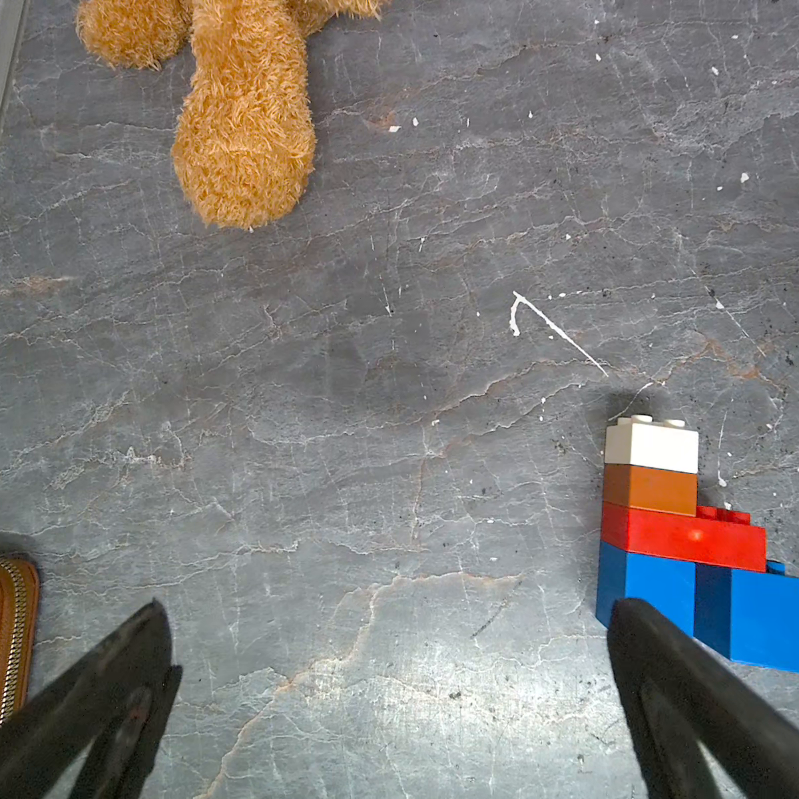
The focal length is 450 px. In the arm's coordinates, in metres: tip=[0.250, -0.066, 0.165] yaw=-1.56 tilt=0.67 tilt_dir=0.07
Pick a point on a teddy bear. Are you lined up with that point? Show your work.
Teddy bear: at (243, 148)
Going straight down, the gripper lands at: (408, 541)
Gap right in the picture ≈ -0.080 m
Gap up in the picture ≈ 0.185 m
Picture right, in the arm's axes = (cos(yaw), sin(yaw)) = (cos(-1.56), sin(-1.56)) = (0.011, -1.000)
Picture up, in the arm's axes = (-sin(yaw), cos(yaw)) = (1.000, 0.011)
Move = gap right × picture right + gap up × picture up = -0.080 × (0.011, -1.000) + 0.185 × (1.000, 0.011) = (0.184, 0.082) m
Goal = tip + move = (0.250, -0.066) + (0.184, 0.082) = (0.434, 0.016) m
Distance to move = √(0.184² + 0.082²) = 0.201 m
Lined up (within 0.02 m)? 0.201 ≥ 0.02, so no
